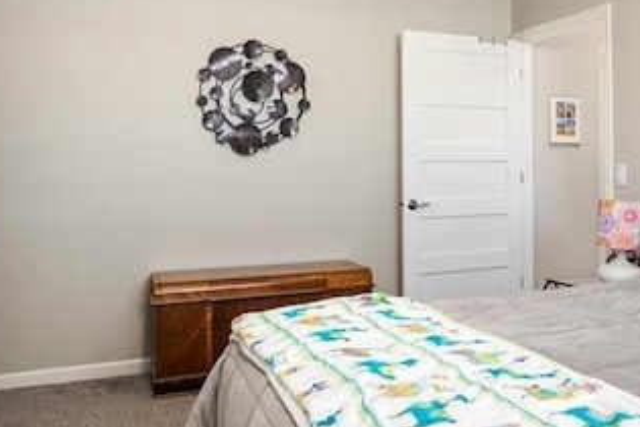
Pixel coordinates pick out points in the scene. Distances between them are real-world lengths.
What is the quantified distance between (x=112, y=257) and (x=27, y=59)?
1.15m

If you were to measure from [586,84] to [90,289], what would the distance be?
3748 millimetres

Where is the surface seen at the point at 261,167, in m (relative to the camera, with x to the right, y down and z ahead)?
(-0.34, -0.29, 4.00)

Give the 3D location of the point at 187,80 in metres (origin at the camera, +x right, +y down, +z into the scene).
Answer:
(-0.75, -0.79, 3.89)

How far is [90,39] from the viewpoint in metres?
3.77

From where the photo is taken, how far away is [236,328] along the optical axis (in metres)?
1.97

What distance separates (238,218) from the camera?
3986 mm

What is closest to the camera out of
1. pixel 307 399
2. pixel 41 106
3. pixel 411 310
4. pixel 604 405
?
pixel 604 405

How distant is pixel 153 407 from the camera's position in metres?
3.34

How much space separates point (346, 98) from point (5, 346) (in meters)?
2.36

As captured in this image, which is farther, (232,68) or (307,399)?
(232,68)

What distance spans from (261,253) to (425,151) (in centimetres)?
122

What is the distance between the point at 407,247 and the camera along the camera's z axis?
4052mm

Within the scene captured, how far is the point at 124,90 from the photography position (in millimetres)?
3812

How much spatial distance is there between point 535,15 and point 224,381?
10.9 feet

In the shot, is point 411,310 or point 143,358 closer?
point 411,310

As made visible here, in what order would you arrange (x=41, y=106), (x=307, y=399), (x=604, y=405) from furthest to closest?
(x=41, y=106) → (x=307, y=399) → (x=604, y=405)

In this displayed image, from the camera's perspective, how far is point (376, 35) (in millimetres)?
4153

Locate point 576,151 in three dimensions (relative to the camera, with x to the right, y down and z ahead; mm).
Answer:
(2016, -488, 4698)

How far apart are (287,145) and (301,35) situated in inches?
27.7

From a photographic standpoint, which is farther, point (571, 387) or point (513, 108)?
point (513, 108)

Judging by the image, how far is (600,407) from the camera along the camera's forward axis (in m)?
1.06

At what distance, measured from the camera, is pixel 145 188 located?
12.7 feet
